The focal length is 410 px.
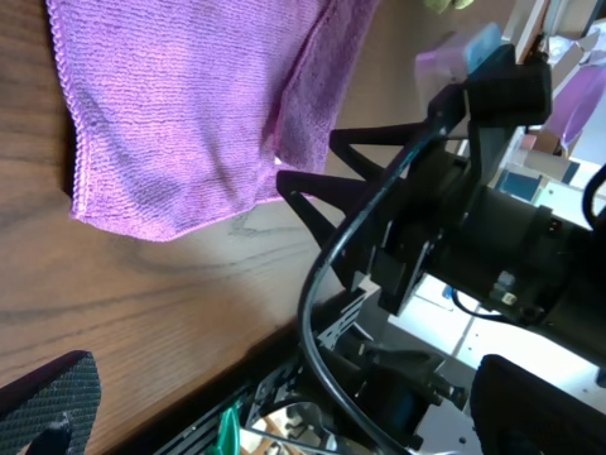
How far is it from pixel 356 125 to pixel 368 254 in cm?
23.1

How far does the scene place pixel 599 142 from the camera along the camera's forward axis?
2935mm

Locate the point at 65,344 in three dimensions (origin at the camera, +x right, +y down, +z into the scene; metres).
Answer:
(-0.121, 0.060, 0.201)

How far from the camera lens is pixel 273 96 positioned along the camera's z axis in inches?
10.27

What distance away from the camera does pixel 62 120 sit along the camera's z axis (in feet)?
0.507

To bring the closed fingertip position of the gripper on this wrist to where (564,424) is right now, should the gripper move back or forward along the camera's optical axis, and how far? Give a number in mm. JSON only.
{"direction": "back", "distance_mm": 28}

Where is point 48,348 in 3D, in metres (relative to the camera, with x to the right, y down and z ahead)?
(-0.125, 0.059, 0.193)

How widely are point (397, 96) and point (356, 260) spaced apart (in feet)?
1.033

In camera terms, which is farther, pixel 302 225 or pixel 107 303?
pixel 302 225

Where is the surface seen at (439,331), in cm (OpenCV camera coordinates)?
(125.1, 95.7, 382.6)

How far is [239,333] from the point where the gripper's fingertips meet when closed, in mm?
288

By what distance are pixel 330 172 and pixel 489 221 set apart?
0.684 feet

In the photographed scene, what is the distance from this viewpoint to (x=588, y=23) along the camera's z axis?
3.640ft

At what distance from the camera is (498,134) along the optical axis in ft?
0.582

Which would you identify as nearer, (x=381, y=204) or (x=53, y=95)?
(x=53, y=95)

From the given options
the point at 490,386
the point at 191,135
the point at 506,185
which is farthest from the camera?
the point at 506,185

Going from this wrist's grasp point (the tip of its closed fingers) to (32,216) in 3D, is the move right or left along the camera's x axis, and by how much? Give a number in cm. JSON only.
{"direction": "left", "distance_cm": 10.4}

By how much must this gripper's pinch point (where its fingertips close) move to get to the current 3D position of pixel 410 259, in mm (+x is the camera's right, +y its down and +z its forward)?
(56, -19, 97)

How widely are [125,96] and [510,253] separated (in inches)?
7.33

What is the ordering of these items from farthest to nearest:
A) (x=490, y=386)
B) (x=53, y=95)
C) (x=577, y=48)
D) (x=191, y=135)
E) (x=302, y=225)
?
(x=577, y=48) → (x=302, y=225) → (x=191, y=135) → (x=53, y=95) → (x=490, y=386)

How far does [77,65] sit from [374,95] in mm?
311

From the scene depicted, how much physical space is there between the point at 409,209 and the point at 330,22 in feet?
0.500

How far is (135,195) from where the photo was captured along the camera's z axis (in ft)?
0.643

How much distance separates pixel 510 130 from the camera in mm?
181

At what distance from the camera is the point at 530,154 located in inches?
66.11

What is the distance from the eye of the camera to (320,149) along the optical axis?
0.985 feet

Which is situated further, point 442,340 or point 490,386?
point 442,340
